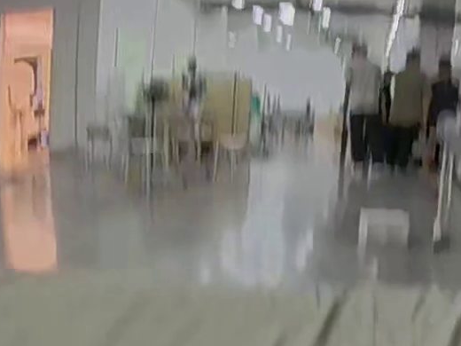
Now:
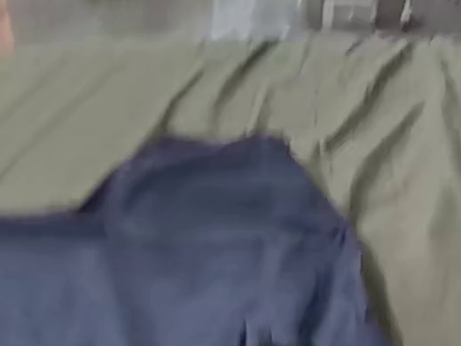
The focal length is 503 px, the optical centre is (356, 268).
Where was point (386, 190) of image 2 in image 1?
out of view
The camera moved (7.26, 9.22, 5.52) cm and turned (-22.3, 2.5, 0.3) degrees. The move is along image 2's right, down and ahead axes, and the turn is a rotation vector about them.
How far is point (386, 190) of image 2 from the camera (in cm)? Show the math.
Match in image 1: out of view, so can't triangulate
Depth ≈ 40.9 cm
